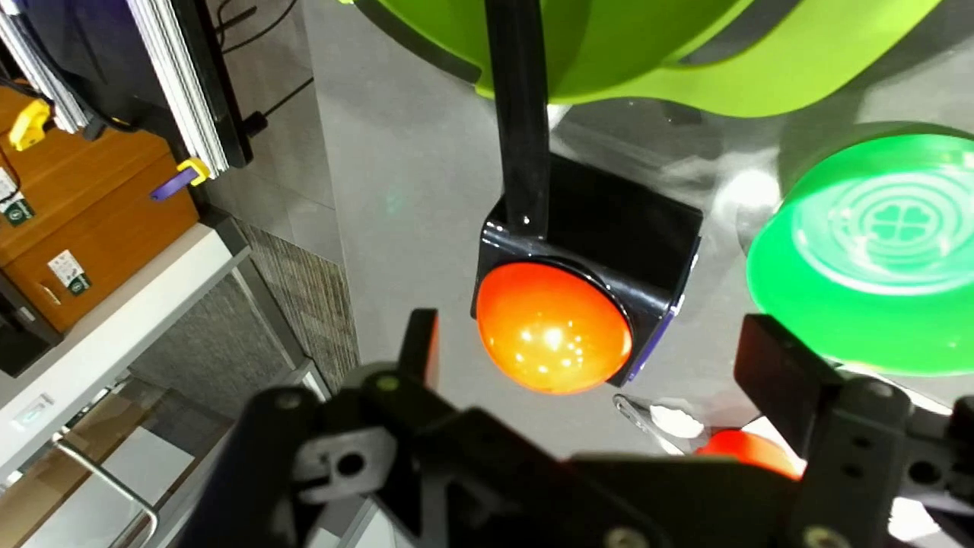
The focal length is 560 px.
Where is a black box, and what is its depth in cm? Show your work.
Location: (631, 221)
Edge pixels: (488, 216), (679, 308)
Span in pixels = sqrt((679 - 488)^2 + (308 - 216)^2) = 212 px
Actual span ≈ 10.8 cm
Depth = focal length * actual span / span in pixels = 560 * 10.8 / 212 = 28.5 cm
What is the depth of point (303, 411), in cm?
10.5
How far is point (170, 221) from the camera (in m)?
2.293
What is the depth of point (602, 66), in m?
0.199
